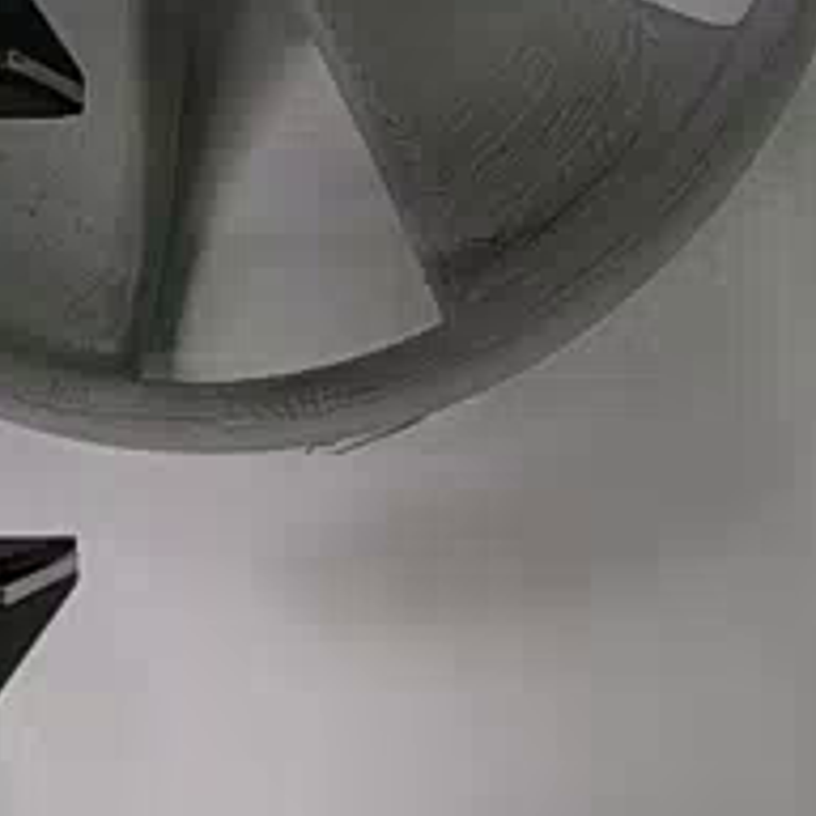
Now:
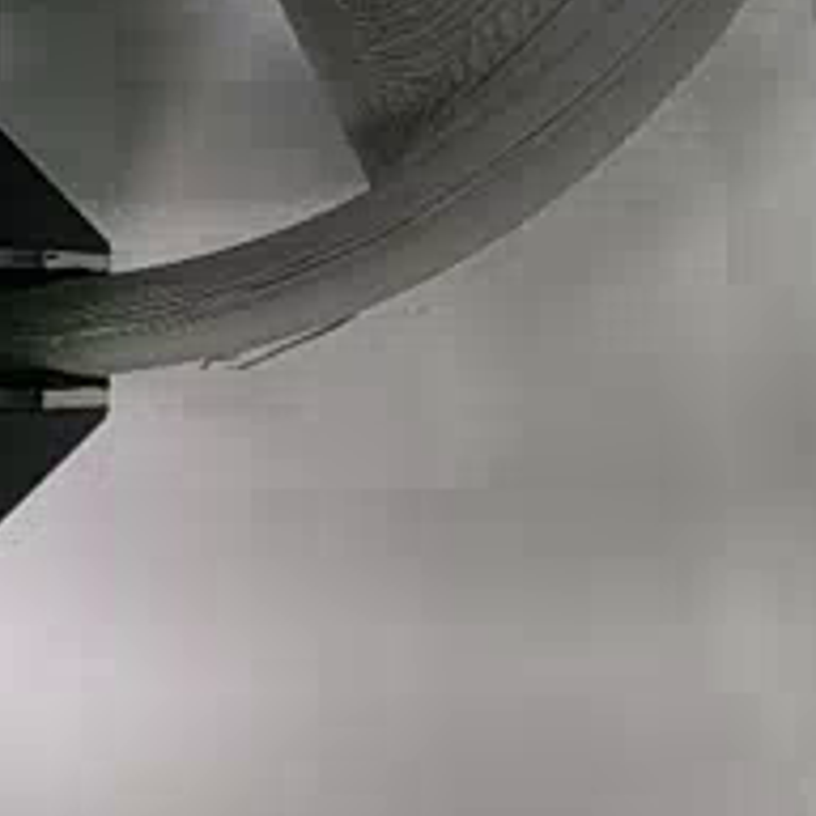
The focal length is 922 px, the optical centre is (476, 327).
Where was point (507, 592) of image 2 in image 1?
[656, 679]
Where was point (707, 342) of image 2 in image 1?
out of view
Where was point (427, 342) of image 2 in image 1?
[558, 445]
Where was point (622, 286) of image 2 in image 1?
[737, 378]
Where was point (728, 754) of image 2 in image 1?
out of view
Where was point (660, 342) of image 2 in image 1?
[780, 428]
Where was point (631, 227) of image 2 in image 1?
[740, 321]
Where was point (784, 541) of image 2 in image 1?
out of view
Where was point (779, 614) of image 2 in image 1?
out of view
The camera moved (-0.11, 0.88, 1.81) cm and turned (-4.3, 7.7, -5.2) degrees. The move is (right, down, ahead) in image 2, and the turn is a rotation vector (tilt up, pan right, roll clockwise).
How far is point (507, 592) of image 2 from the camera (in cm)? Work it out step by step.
In image 1: (656, 679)
Lens distortion: small
With the camera's turn undone = (656, 679) rotated by (4.3, -7.7, 5.2) degrees = (499, 606)
Parallax in y = 606 - 592 = 14 px
Pixels from centre = 606 - 327 = 279 px
Depth = (focal length * move down - pixels from centre * move ahead) / parallax = (922 * 0.88 - 279 * 1.81) / 14 = (811.36 - 504.99) / 14 = 306.37 / 14 = 21.9 cm
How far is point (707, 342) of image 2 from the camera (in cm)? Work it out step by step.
In image 1: out of view, so can't triangulate
Estimated depth: about 20.9 cm
